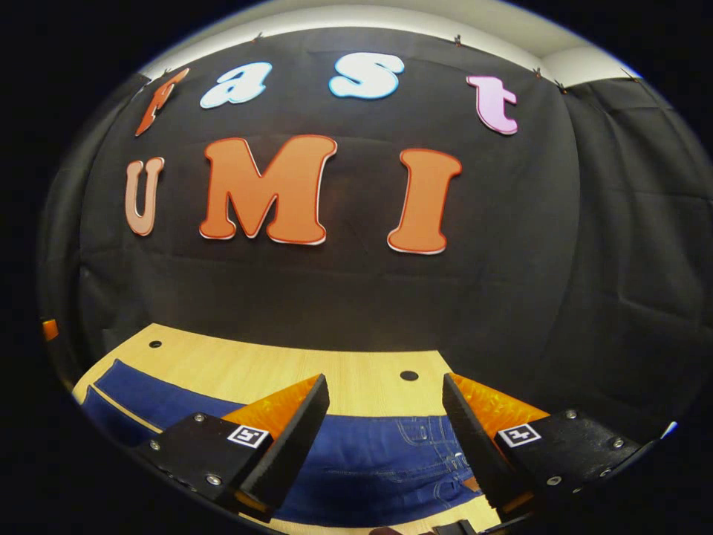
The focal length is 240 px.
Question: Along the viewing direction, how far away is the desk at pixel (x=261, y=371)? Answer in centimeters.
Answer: 55.3 centimeters

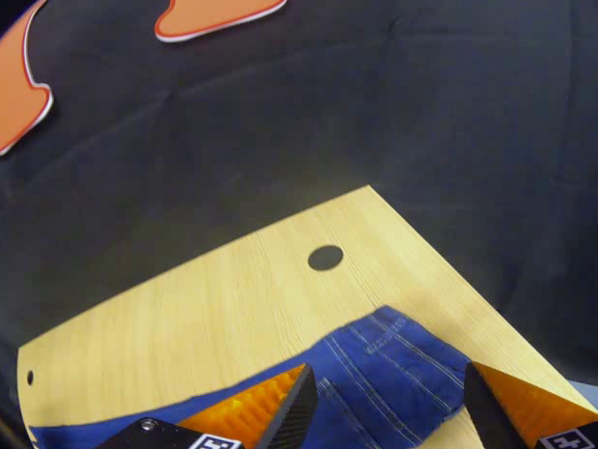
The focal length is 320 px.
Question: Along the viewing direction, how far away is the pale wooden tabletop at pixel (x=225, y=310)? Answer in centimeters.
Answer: 41.2 centimeters

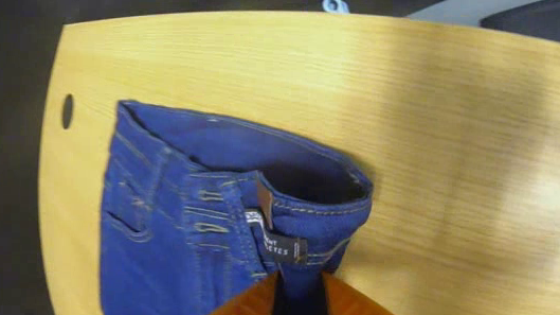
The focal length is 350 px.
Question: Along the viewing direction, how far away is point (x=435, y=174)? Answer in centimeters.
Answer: 14.6 centimeters

